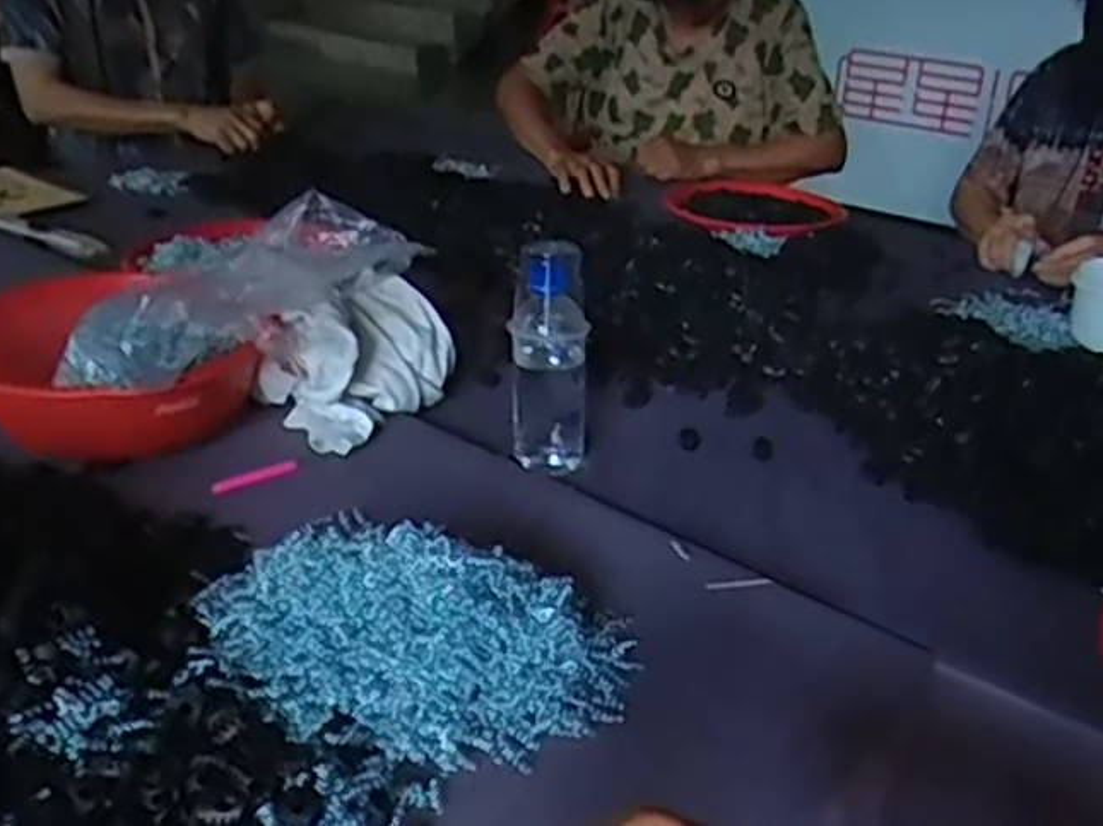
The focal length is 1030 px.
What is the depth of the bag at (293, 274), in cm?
76.4
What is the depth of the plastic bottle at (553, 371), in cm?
82.8
